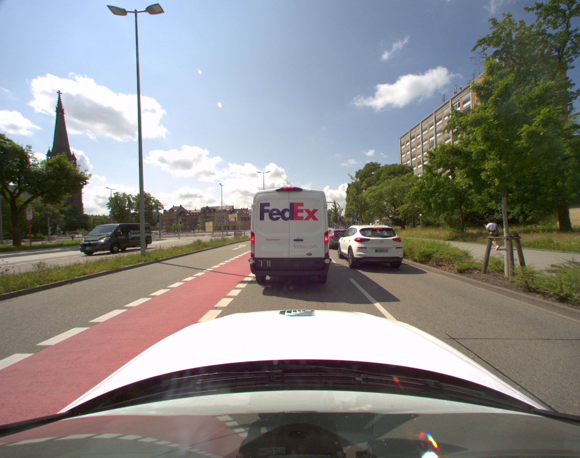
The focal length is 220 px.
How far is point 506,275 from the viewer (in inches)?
218

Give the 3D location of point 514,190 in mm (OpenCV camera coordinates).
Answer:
(14086, -2371, 13867)

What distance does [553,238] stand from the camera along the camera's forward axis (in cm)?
1054

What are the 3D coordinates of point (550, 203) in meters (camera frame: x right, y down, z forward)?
(15.42, -1.43, 13.06)

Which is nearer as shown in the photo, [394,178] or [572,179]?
[572,179]

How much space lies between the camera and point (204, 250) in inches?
589

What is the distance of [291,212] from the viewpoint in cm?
532

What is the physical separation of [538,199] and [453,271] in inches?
453

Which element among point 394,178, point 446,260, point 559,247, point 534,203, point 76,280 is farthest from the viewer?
point 394,178

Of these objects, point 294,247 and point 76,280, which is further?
point 76,280

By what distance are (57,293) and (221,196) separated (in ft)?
165

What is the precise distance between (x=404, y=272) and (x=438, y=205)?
1161 cm

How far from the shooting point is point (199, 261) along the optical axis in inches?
399

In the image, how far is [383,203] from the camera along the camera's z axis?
3094 cm

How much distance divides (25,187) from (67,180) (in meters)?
3.23

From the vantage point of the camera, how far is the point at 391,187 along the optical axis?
2981 centimetres

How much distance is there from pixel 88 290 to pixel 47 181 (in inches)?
1054

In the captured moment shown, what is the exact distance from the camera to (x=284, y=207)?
5390 millimetres

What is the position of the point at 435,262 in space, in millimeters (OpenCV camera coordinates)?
(5168, 1246, 7958)

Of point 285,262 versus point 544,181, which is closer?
point 285,262

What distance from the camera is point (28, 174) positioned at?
21558 mm

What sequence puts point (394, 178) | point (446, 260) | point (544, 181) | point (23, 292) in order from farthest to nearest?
point (394, 178), point (544, 181), point (446, 260), point (23, 292)

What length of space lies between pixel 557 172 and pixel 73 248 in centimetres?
3645
